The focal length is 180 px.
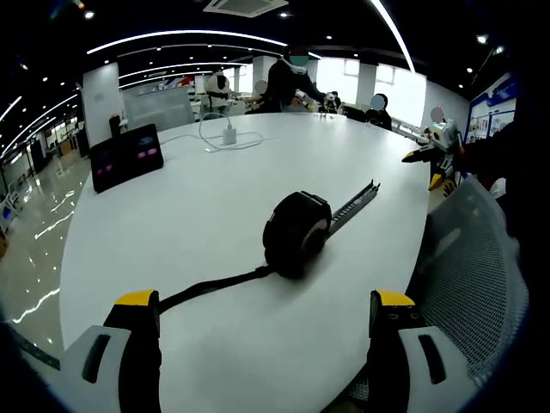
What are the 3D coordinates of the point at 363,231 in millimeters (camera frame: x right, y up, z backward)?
(155, -38, -278)

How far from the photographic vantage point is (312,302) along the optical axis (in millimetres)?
183

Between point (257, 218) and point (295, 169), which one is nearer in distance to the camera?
point (257, 218)

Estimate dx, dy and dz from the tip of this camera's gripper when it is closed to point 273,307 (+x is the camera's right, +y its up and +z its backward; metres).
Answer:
(-0.001, -0.048, -0.061)

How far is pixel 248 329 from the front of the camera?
0.155 meters

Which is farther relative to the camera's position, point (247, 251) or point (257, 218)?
point (257, 218)

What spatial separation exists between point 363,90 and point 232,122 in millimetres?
5269

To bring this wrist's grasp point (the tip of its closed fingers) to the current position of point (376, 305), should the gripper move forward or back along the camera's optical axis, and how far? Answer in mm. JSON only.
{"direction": "back", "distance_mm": 29}

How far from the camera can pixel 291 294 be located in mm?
191

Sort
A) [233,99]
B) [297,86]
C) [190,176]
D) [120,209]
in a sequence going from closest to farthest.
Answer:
[120,209], [190,176], [297,86], [233,99]

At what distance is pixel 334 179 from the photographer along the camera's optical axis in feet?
1.390

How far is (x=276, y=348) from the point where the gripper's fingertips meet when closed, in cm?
8.2

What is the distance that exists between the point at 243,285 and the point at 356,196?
269mm

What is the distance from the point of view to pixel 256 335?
15.1cm

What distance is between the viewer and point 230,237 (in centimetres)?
25.8

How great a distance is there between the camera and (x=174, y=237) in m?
0.248

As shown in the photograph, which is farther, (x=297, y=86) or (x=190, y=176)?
(x=297, y=86)

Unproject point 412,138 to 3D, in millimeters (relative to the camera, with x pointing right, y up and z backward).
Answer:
(1862, 938, -1734)

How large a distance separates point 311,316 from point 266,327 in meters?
0.050

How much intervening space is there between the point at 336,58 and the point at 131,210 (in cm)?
652.1

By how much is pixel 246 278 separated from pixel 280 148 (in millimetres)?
481

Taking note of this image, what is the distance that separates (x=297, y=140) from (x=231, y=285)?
0.620 metres

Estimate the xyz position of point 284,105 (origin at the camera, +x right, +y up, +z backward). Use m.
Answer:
(0.108, 0.870, -1.352)

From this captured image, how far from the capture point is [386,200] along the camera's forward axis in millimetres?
365

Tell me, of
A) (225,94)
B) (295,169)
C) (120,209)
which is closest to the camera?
(120,209)

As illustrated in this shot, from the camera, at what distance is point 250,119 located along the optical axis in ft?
3.448

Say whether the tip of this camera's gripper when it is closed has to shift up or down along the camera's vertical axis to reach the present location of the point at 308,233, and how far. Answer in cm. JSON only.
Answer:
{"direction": "up", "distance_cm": 3.5}
